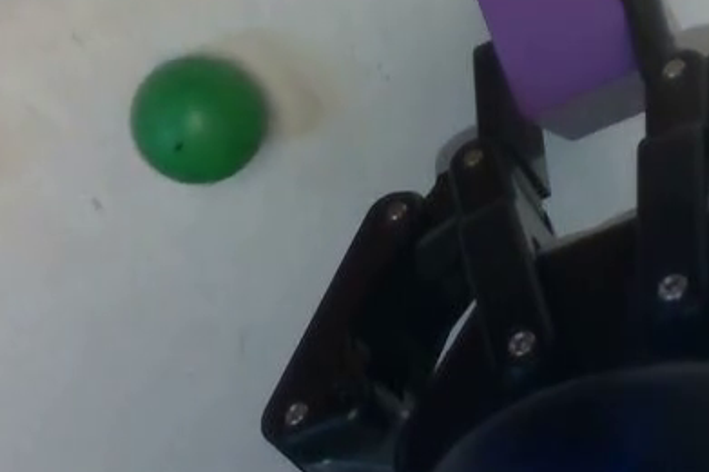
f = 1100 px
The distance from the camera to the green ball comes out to 0.351 meters.
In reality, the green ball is 0.044 meters wide.
